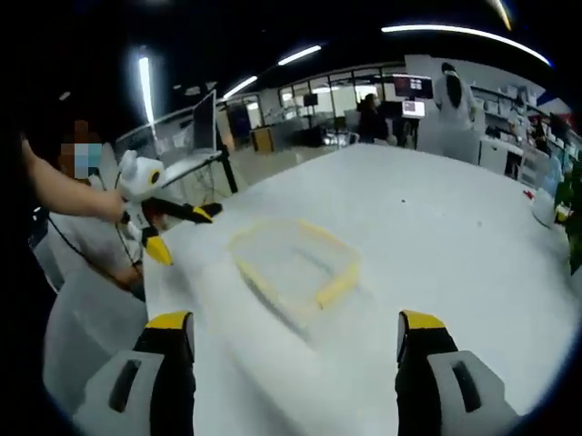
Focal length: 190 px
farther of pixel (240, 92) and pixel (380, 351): pixel (240, 92)
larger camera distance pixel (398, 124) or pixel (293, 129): pixel (293, 129)
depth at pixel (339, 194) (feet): 1.7
